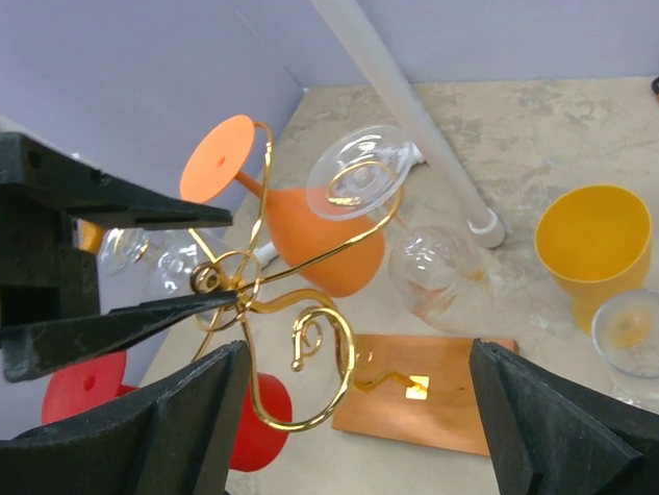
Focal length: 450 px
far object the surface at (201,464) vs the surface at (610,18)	The surface at (610,18)
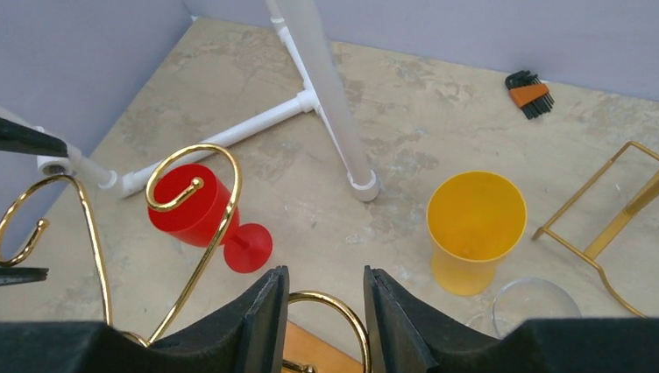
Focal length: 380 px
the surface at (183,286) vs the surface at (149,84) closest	The surface at (183,286)
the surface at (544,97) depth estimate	53.5 cm
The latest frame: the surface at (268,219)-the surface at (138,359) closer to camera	The surface at (138,359)
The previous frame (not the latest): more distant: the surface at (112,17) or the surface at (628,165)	The surface at (112,17)
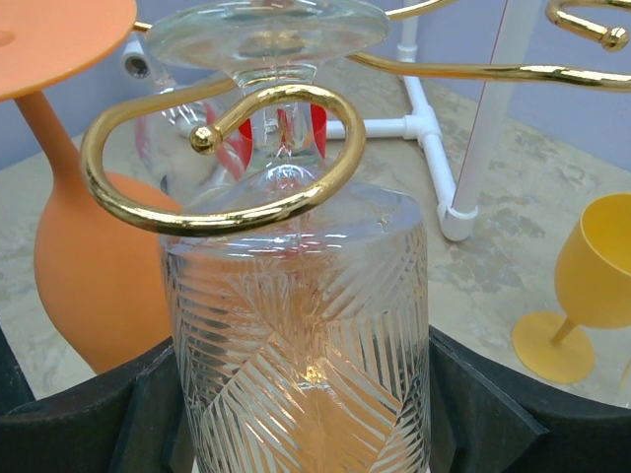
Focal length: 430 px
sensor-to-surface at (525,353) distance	40.3 cm
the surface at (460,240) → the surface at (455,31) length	35.6 cm
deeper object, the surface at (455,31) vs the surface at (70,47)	The surface at (455,31)
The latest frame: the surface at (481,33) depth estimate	62.2 cm
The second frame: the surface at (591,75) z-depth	51.6 cm
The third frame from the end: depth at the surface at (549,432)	8.1 cm
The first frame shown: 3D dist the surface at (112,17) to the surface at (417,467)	76.5 cm
